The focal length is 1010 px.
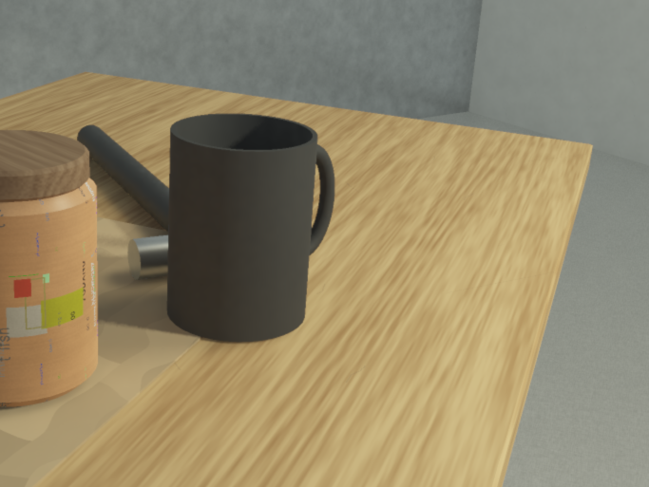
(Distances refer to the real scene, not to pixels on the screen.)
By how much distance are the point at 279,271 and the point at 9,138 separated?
0.546 feet

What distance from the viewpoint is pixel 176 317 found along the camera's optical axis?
0.598 meters

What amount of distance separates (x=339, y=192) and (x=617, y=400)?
5.313 ft

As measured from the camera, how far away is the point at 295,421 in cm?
51.1

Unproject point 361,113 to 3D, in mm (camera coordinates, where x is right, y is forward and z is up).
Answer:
(42, 1150, 149)

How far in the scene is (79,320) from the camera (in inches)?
19.80

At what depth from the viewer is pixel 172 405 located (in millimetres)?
516

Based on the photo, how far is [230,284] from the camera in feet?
1.878

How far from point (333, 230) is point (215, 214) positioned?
23.0cm

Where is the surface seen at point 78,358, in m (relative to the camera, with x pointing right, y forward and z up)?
(-0.124, 0.509, -0.058)

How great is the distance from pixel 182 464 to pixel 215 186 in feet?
0.522

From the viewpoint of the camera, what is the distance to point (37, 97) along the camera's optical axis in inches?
43.74

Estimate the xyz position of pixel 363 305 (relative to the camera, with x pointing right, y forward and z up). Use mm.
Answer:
(25, 651, -40)

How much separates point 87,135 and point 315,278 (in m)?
0.315

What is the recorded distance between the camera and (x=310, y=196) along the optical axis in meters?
0.585

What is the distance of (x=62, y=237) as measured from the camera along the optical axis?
478 mm

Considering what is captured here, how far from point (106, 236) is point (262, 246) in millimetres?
201

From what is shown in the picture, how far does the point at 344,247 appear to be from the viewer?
2.448 ft
